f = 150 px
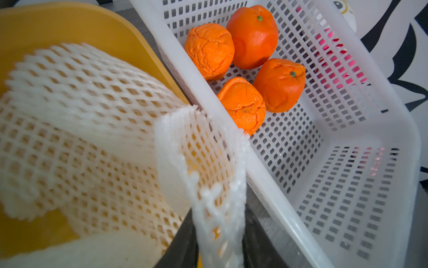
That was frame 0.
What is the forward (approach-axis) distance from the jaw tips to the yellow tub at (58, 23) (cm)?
7.2 centimetres

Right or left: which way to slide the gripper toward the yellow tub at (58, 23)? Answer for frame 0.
left

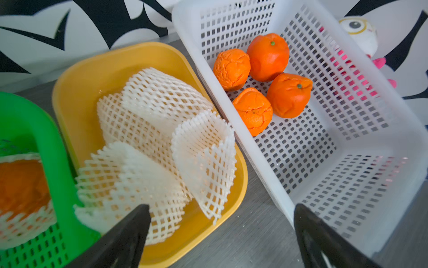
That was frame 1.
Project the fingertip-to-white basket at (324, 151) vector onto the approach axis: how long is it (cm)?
18.3 centimetres

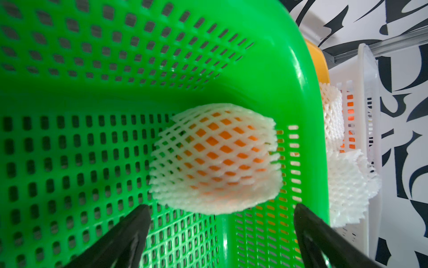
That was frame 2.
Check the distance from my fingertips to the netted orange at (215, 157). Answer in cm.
3.3 centimetres

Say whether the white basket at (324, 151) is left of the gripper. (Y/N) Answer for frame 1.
N

